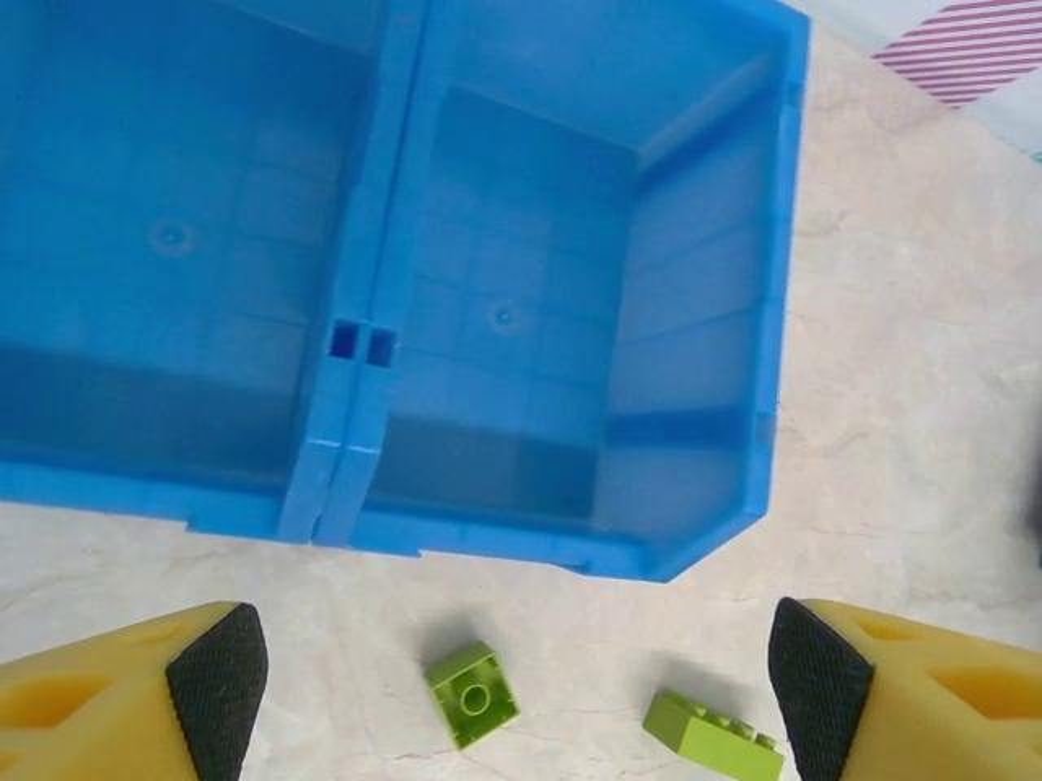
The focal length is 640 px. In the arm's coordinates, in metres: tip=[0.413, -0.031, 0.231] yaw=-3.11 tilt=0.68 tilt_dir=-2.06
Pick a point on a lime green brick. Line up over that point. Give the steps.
Lime green brick: at (468, 684)
Spot straight below the gripper: (359, 538)
Offset right in the picture ≈ 0.052 m
Offset up in the picture ≈ -0.068 m
Picture right, in the arm's axes = (cos(yaw), sin(yaw)) = (cos(-3.11), sin(-3.11)) = (-1.000, -0.032)
Picture up, in the arm's axes = (-sin(yaw), cos(yaw)) = (0.032, -1.000)
Move = offset right × picture right + offset up × picture up = 0.052 × (-1.000, -0.032) + (-0.068) × (0.032, -1.000) = (-0.054, 0.066) m
Target = tip + move = (0.413, -0.031) + (-0.054, 0.066) = (0.359, 0.035) m
Distance to move = √((-0.054)² + 0.066²) = 0.085 m
Lined up before the move (within 0.02 m)? 0.085 ≥ 0.02, so no
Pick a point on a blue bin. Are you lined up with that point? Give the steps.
Blue bin: at (407, 277)
Spot straight below the gripper: (359, 538)
Offset right in the picture ≈ 0.004 m
Offset up in the picture ≈ 0.082 m
Picture right, in the arm's axes = (cos(yaw), sin(yaw)) = (cos(-3.11), sin(-3.11)) = (-1.000, -0.032)
Picture up, in the arm's axes = (-sin(yaw), cos(yaw)) = (0.032, -1.000)
Move = offset right × picture right + offset up × picture up = 0.004 × (-1.000, -0.032) + 0.082 × (0.032, -1.000) = (-0.001, -0.082) m
Target = tip + move = (0.413, -0.031) + (-0.001, -0.082) = (0.412, -0.113) m
Distance to move = √((-0.001)² + (-0.082)²) = 0.082 m
Lined up (within 0.02 m)? 0.082 ≥ 0.02, so no
